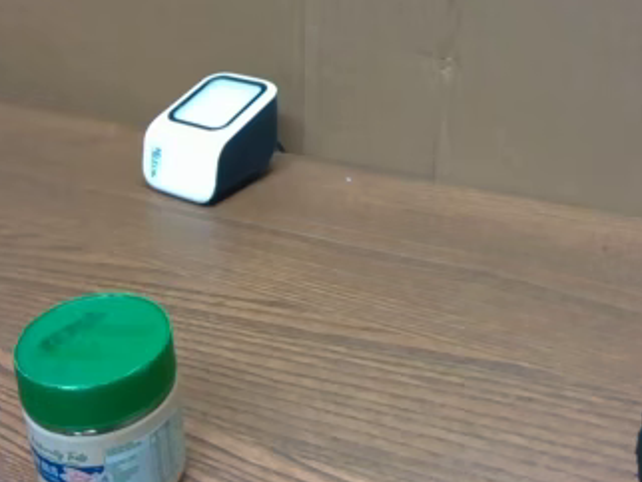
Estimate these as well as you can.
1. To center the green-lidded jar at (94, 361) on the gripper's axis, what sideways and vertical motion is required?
98 mm left, then 103 mm down
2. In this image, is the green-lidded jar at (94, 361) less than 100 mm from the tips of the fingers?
no
